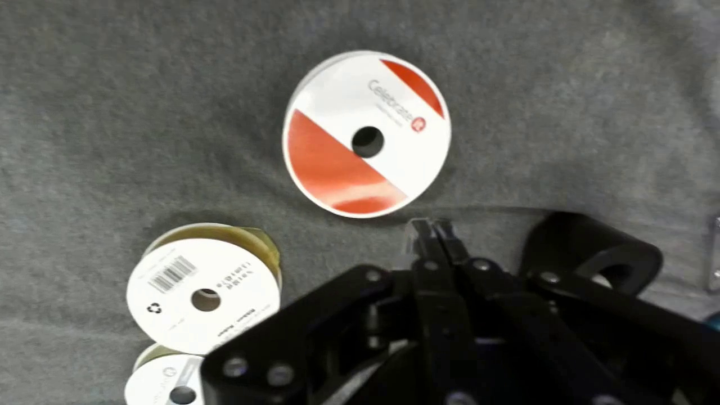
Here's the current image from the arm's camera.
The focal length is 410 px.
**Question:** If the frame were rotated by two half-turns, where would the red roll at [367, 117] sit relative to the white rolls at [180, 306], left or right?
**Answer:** Right.

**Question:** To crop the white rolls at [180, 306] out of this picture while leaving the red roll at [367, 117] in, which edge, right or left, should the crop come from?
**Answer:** Left.

